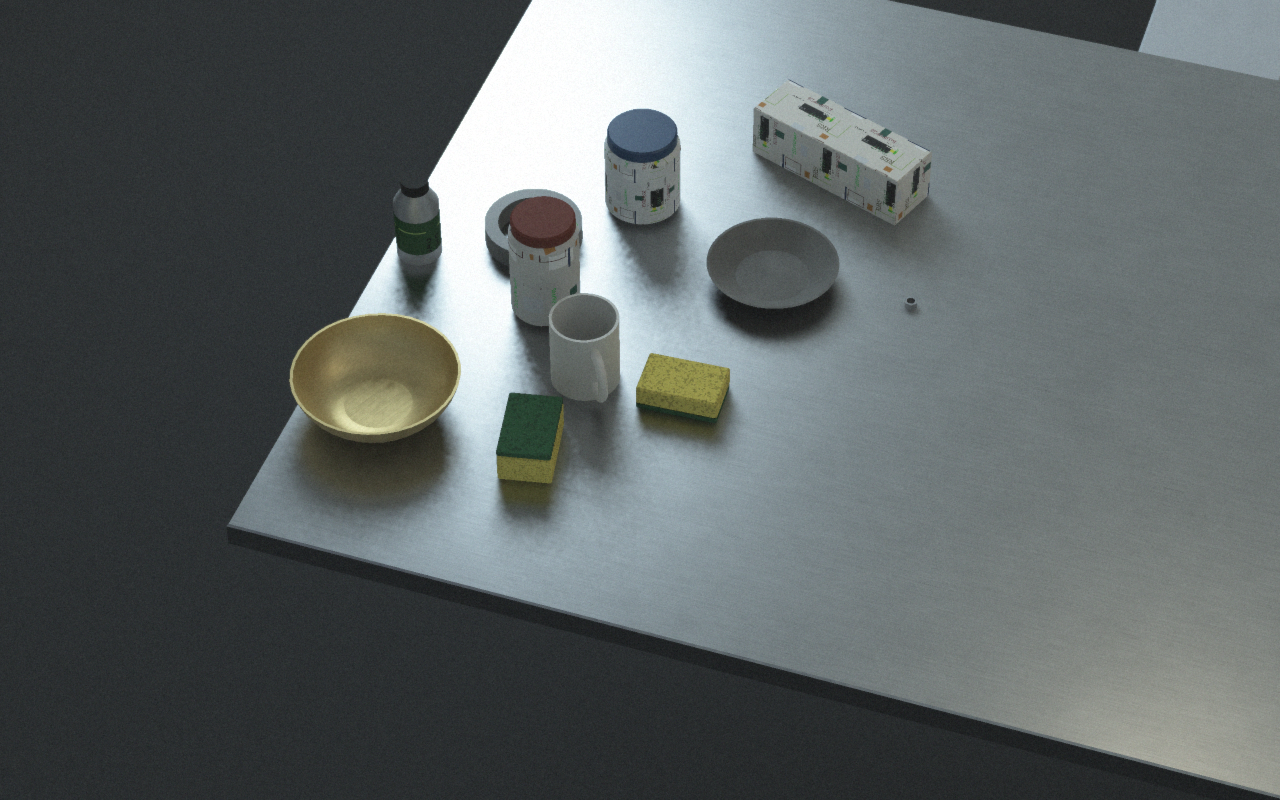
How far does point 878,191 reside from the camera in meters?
3.347

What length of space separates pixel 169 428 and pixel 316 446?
1.293 meters

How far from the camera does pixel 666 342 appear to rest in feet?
10.629

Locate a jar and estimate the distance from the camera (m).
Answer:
(642, 166), 3.302 m

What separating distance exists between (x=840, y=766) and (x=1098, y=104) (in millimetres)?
960

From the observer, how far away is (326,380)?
10.452 feet

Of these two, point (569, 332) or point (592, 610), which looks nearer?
point (592, 610)

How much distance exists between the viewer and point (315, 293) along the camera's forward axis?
15.015ft

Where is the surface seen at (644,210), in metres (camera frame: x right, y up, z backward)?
(0.005, 0.204, -3.344)

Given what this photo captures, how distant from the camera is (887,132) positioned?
337.3 centimetres

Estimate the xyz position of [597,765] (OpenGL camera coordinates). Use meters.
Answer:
(-0.054, -0.467, -3.965)

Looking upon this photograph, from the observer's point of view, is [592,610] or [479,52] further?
[479,52]

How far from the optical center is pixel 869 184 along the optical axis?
3.350 meters

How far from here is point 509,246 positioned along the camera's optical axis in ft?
10.506

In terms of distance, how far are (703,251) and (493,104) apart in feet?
1.111

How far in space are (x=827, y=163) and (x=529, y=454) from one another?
1.756ft

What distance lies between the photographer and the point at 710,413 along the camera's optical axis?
3.148m

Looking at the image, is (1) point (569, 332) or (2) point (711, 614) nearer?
(2) point (711, 614)

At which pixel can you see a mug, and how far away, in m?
[584,347], 3.126 m
